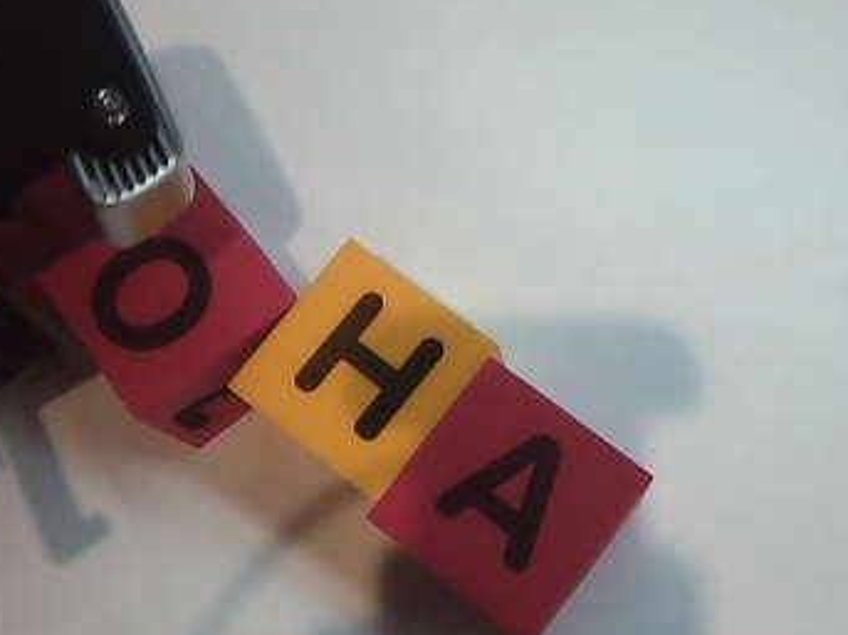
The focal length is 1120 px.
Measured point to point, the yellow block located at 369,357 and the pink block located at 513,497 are 51 mm apart.
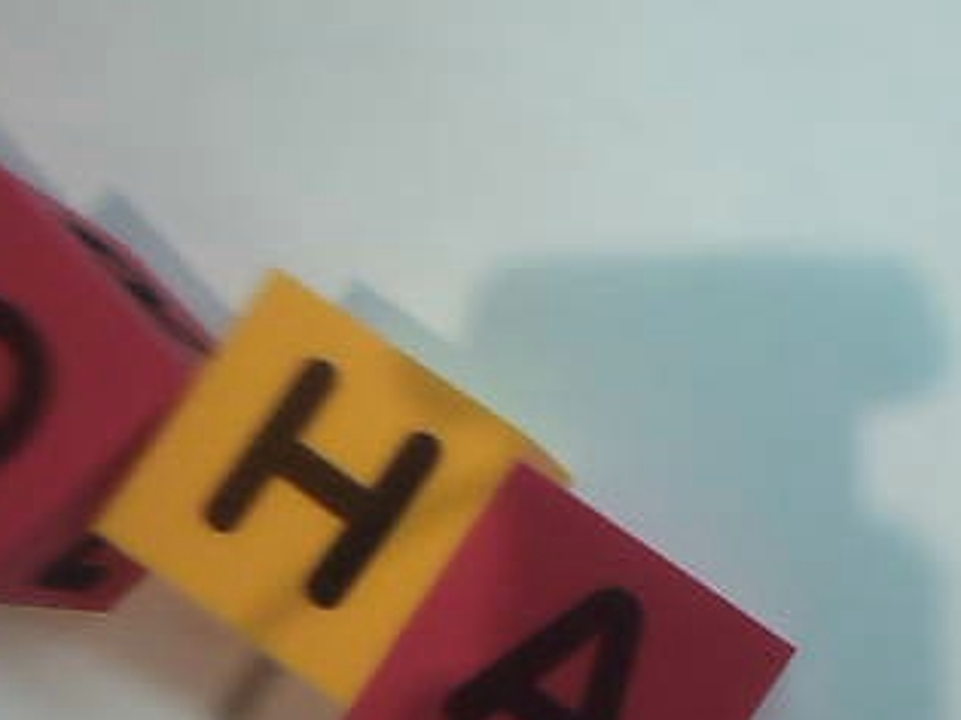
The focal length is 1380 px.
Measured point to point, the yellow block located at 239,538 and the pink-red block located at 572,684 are 56 mm apart.
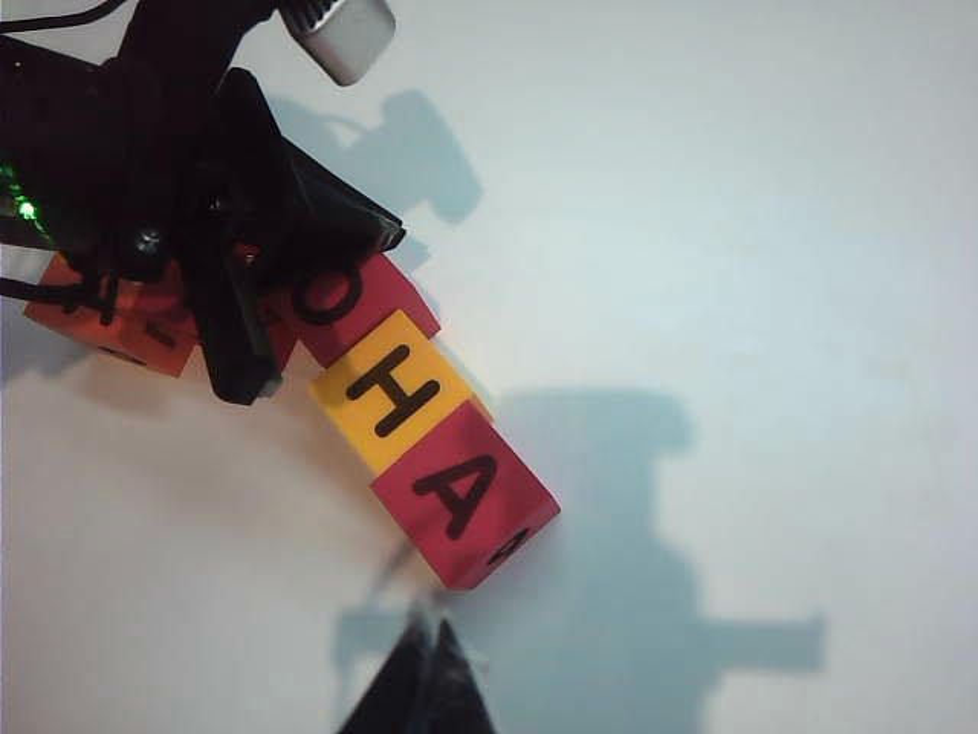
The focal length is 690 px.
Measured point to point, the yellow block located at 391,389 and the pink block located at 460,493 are 51 mm apart.
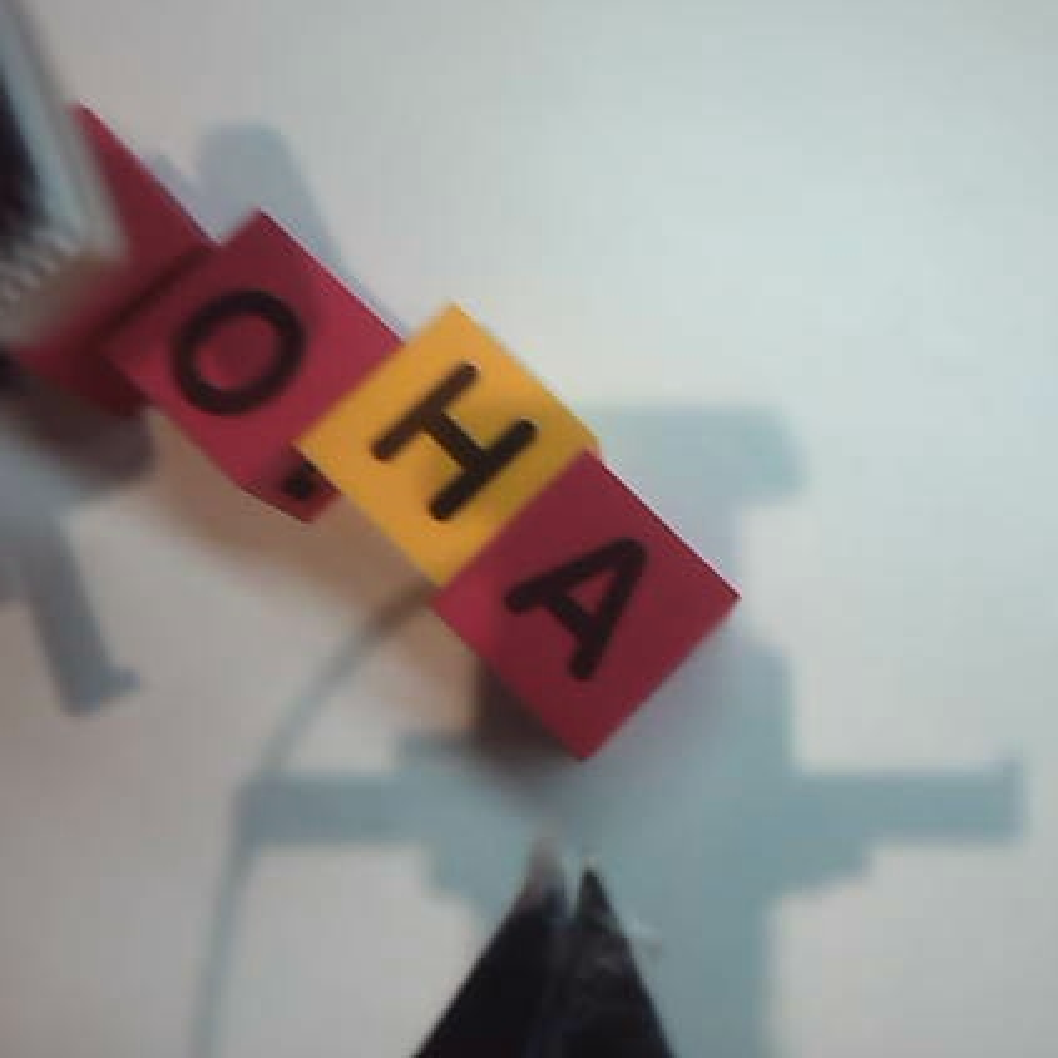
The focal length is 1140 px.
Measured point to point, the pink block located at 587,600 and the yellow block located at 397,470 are 54 mm apart.
